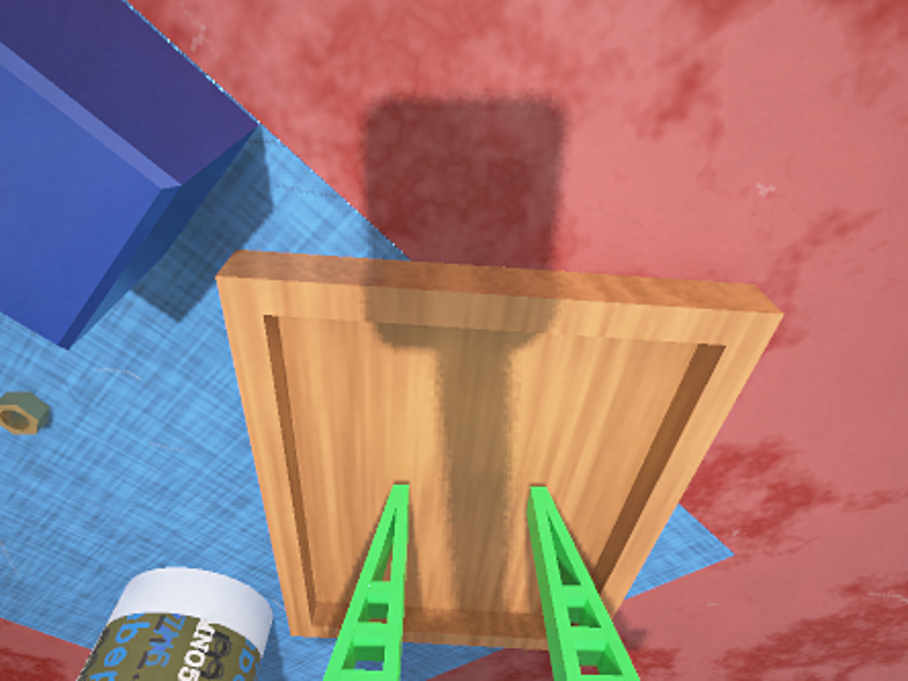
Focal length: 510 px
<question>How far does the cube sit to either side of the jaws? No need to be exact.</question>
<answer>0.06 m to the left</answer>
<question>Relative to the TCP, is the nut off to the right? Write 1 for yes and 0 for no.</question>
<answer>0</answer>
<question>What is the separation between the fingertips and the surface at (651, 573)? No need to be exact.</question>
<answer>0.07 m</answer>
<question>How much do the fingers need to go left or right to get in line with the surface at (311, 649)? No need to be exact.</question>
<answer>0.06 m to the left</answer>
